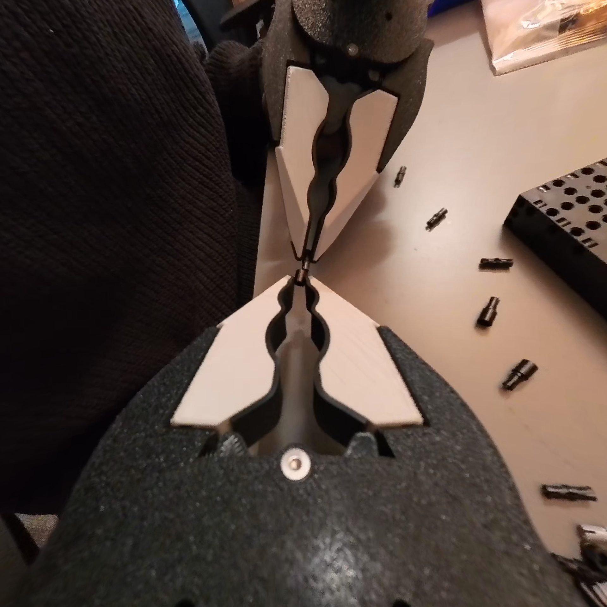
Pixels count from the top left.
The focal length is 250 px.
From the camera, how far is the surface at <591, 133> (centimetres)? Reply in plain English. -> Relative to the camera, the surface at <591, 133> sits at a depth of 18 cm.
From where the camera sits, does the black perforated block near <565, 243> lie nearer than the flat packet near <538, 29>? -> Yes.
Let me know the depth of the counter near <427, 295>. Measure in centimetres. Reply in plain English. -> In camera coordinates, the counter near <427, 295> has a depth of 16 cm.
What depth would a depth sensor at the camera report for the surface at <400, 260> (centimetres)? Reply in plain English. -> The distance between the camera and the surface at <400, 260> comes out to 18 cm.
